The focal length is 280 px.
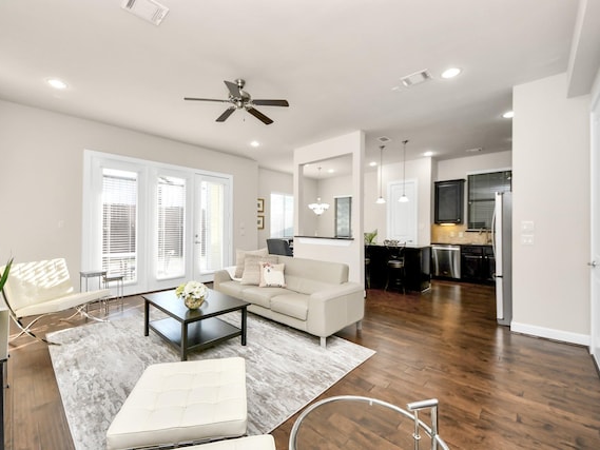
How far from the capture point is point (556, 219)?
10.4 feet

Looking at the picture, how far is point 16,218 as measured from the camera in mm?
3639

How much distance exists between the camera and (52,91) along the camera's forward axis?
3316mm

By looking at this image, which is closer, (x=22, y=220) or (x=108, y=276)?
(x=22, y=220)

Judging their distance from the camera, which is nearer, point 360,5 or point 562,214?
point 360,5

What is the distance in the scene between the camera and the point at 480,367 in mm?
2546

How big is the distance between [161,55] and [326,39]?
158cm

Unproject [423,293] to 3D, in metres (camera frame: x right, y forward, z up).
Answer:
(2.29, 5.30, -1.29)

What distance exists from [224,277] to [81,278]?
7.48 feet

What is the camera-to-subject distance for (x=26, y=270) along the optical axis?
305 cm

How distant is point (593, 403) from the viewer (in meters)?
2.08

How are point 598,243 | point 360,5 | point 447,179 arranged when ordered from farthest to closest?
point 447,179
point 598,243
point 360,5

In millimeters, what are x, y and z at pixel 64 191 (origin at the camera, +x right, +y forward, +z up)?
(-3587, 4052, 512)

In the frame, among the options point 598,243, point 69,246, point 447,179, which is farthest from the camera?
point 447,179

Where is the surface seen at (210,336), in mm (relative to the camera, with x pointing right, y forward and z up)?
(-872, 2634, -1079)

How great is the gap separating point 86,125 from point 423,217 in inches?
277

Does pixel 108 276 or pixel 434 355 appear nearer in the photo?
pixel 434 355

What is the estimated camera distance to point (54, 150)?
3951 mm

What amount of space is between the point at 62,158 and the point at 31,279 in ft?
6.44

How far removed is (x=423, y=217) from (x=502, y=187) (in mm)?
1670

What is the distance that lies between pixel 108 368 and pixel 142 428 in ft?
5.10

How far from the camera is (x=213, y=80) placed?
3104mm

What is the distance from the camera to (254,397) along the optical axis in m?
2.01
